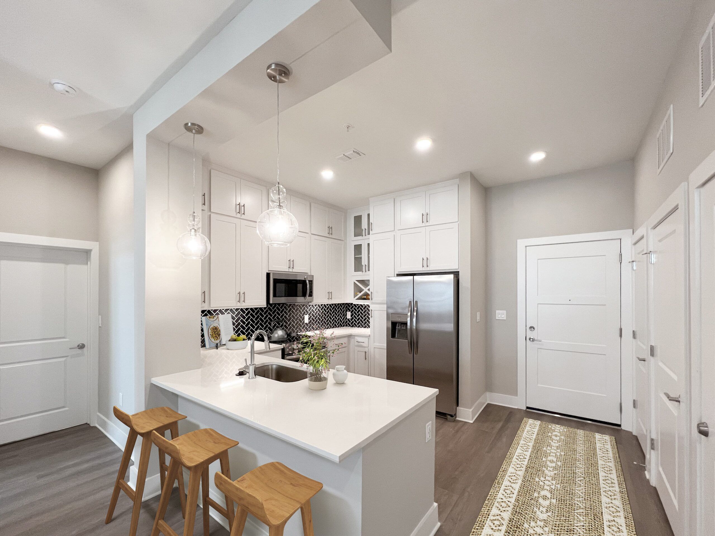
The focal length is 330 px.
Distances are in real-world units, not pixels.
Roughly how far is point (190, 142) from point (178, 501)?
249 centimetres

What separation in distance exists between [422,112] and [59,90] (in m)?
2.40

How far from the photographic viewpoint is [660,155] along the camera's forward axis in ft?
7.28

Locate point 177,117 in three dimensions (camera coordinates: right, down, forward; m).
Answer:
(-1.10, -0.92, 2.04)

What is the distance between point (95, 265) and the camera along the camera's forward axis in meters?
3.56

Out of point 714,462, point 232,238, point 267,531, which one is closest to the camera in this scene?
point 714,462

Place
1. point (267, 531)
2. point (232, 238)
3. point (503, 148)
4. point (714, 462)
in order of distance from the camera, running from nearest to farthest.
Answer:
point (714, 462) → point (267, 531) → point (503, 148) → point (232, 238)

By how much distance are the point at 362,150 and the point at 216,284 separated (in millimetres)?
2019

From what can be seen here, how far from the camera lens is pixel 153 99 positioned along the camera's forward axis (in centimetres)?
221

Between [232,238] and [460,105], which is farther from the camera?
[232,238]

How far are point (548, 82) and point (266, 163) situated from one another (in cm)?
257

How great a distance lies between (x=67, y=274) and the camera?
348cm

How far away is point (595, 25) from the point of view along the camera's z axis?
1.67 meters

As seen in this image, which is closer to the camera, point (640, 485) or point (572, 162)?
point (640, 485)

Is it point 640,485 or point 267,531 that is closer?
point 267,531

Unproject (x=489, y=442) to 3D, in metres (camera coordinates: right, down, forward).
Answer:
(1.24, 1.64, 3.14)

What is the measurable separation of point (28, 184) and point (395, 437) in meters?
3.95

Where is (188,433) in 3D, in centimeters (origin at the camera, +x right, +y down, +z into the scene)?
(-95, 94, 189)

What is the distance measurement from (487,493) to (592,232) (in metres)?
2.85

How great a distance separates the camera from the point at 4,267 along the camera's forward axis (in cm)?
313

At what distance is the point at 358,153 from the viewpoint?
3.18 metres

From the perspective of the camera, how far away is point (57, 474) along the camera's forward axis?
2627mm

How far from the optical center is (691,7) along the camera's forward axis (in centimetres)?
158
